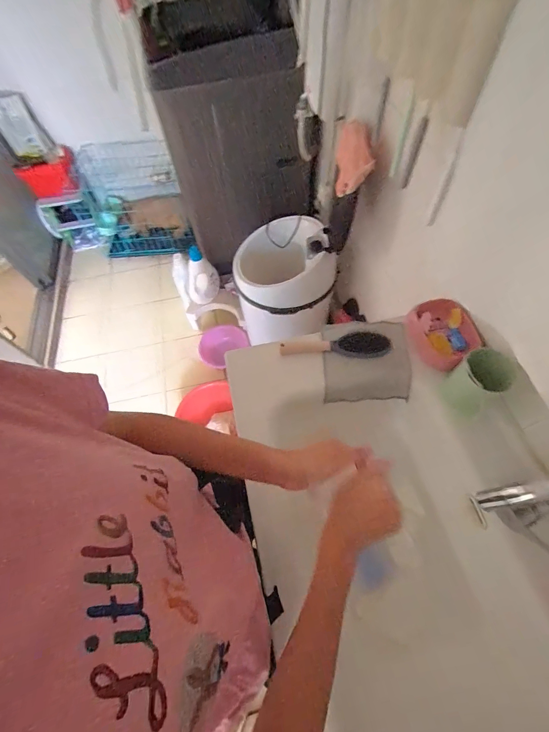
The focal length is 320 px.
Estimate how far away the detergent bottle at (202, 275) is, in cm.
155.2
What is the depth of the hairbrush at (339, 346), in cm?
67.2
